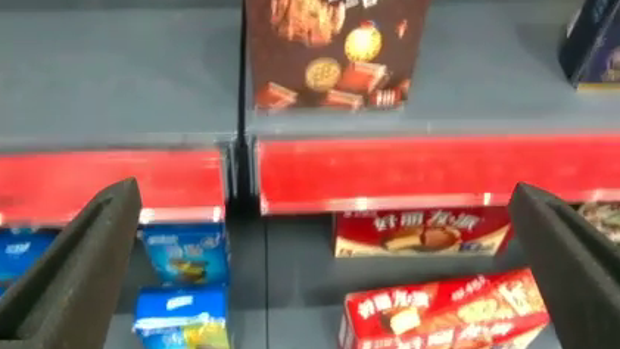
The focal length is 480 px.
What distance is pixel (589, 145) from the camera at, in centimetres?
29.2 centimetres.
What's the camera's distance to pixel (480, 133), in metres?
0.289 metres.
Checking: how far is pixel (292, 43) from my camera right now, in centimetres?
25.9 centimetres.
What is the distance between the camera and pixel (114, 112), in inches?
12.1 inches.
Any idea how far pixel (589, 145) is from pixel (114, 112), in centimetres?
29.2 centimetres.
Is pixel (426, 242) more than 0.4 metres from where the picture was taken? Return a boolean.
True
